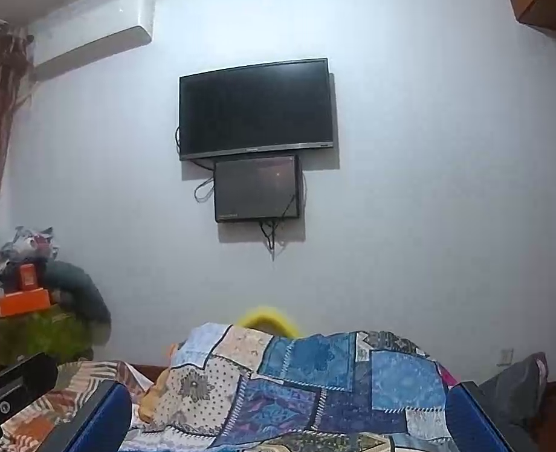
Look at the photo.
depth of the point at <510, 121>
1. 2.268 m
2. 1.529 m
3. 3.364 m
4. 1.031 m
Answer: 2.
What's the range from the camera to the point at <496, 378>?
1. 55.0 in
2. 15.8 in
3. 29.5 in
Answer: 1.
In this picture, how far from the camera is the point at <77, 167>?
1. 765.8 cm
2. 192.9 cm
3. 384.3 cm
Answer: 2.
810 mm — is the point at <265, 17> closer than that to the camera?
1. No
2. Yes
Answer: 1.
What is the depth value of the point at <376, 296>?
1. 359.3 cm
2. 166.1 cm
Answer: 2.
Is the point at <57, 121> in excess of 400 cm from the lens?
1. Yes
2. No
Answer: 2.
